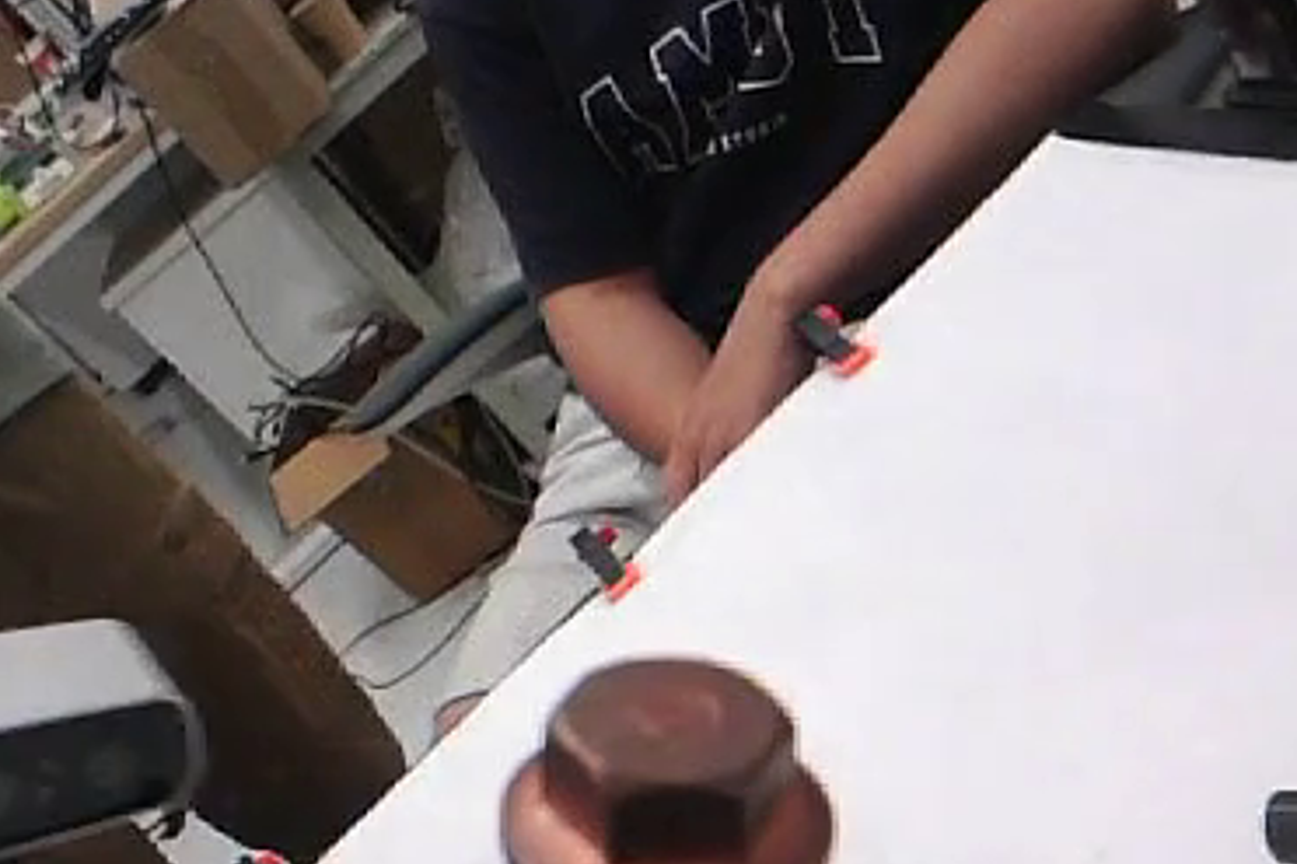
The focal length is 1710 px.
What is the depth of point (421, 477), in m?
1.81
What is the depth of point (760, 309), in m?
0.85
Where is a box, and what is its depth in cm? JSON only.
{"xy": [225, 71], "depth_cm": 177.2}
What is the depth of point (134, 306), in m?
2.26
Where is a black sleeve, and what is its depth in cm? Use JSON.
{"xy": [568, 204], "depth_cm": 103.4}
